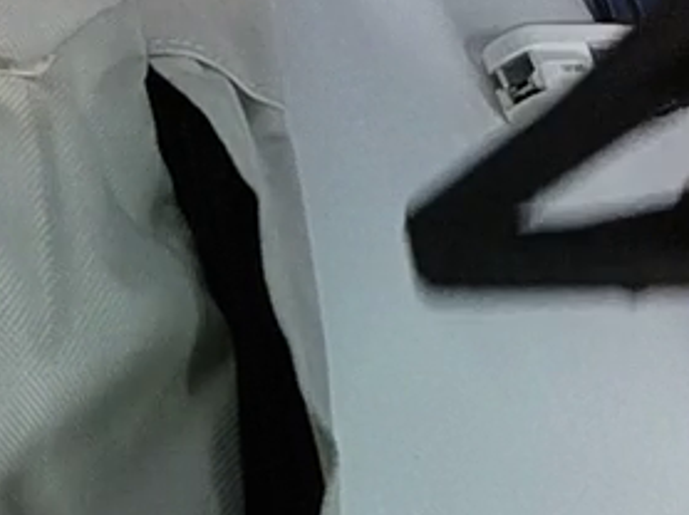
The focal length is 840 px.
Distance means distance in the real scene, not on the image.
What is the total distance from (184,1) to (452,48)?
14.6 cm

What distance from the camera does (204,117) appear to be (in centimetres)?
19.3

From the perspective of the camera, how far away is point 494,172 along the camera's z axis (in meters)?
0.125

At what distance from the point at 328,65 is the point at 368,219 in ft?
0.186

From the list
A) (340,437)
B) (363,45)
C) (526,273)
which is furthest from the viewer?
(363,45)

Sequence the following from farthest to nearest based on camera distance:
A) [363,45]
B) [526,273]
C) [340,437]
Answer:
[363,45] → [340,437] → [526,273]

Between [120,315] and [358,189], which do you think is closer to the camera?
[120,315]

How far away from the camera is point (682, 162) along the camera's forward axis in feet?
1.302

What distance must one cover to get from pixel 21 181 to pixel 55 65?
31 millimetres

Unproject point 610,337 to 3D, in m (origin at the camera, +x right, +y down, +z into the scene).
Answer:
(0.107, 0.031, 0.325)

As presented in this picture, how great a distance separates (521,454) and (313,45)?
158mm

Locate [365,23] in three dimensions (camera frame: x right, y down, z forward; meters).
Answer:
(0.008, -0.086, 0.304)

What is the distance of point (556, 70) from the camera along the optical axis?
1.026 ft

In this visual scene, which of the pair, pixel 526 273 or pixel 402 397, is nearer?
pixel 526 273

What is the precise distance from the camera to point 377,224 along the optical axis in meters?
0.276

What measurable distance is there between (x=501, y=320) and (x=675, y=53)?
18.3cm

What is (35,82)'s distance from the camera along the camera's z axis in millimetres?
159

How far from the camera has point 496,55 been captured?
325mm

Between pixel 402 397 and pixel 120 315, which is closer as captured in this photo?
pixel 120 315

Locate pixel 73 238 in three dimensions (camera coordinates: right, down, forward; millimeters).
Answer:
(-50, -4, 152)

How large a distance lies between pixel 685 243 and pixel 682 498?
0.221 m

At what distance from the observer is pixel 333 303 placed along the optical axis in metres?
0.257

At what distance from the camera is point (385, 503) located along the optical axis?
24.5 centimetres
